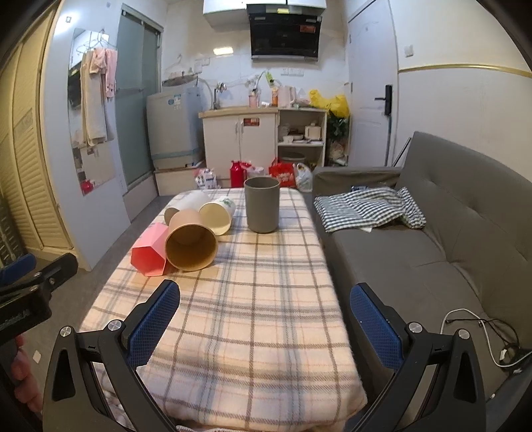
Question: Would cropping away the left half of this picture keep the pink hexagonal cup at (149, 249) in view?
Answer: no

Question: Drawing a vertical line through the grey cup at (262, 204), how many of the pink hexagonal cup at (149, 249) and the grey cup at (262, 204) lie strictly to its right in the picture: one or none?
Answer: none

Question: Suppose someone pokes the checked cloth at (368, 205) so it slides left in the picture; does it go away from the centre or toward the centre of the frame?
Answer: toward the centre

